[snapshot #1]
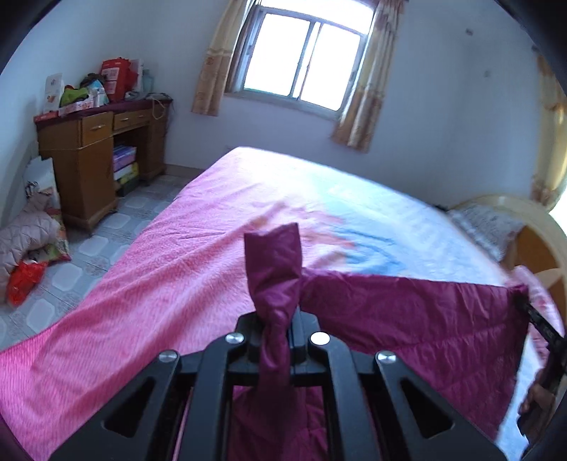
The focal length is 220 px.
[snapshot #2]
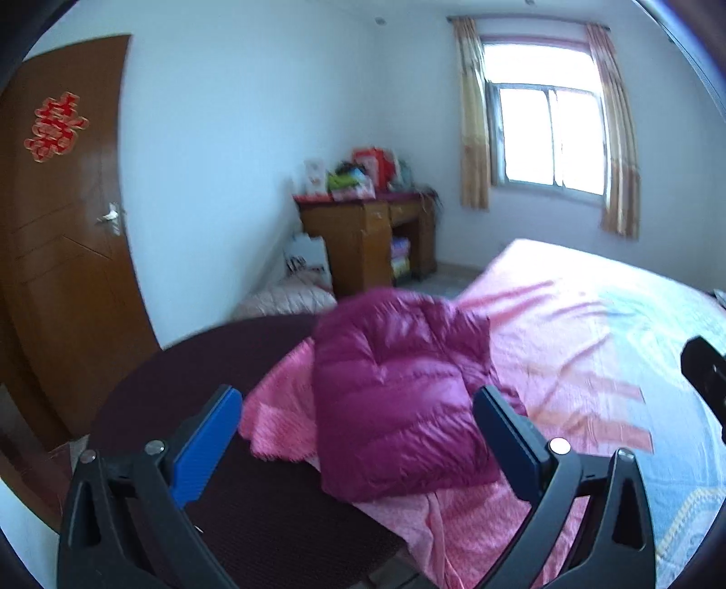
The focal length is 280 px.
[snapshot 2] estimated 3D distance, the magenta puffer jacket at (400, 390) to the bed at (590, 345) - 47 cm
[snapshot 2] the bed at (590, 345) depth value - 42 cm
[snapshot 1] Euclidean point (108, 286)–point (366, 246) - 55 cm
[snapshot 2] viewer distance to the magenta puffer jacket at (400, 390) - 26 cm
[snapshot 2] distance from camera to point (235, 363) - 45 cm
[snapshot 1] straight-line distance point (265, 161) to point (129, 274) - 77 cm
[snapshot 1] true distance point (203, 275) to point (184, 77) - 198 cm
